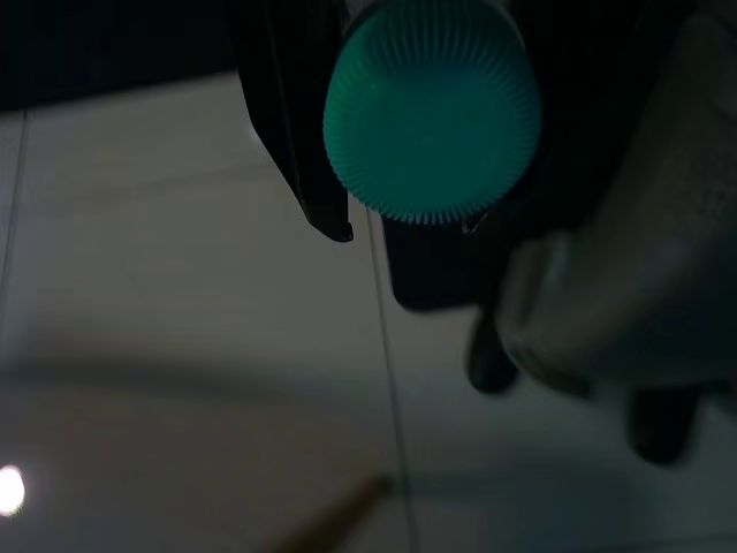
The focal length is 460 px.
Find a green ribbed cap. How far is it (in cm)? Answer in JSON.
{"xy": [433, 104], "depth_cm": 6.5}
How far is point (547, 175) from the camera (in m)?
0.086
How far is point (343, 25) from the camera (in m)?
0.069
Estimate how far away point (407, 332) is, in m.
0.626
